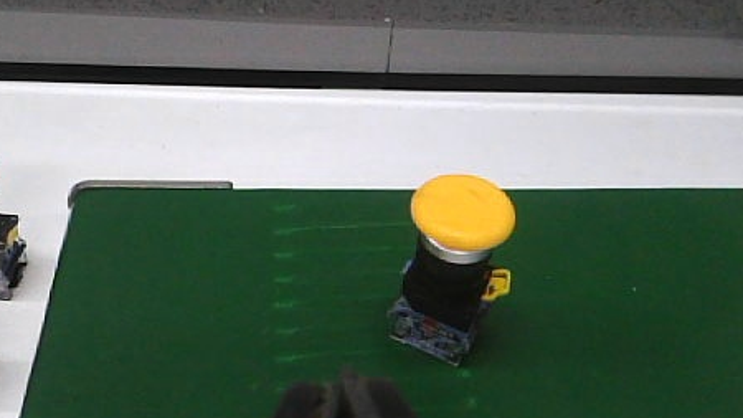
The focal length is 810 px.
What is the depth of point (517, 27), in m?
0.550
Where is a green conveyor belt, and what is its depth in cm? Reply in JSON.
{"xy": [671, 318], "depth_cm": 36.0}
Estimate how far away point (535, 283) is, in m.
0.369
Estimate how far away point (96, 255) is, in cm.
36.9
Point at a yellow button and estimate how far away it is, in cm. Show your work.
Pixel: (461, 210)
Edges: (411, 213), (514, 213)
Size in the image = 514 - 411 = 103 px
Physical size ≈ 3.7 cm
Depth = focal length × physical size / size in the image = 810 × 3.7 / 103 = 29.1 cm
